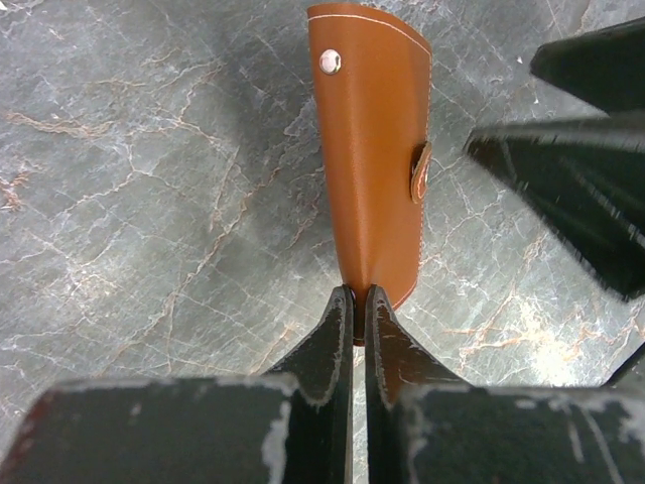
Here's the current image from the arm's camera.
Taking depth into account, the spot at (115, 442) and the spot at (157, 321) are 160 millimeters apart.
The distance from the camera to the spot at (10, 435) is 173 millimeters.
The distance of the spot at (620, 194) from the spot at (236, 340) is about 158 millimeters.
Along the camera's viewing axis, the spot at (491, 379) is 244 millimeters out.
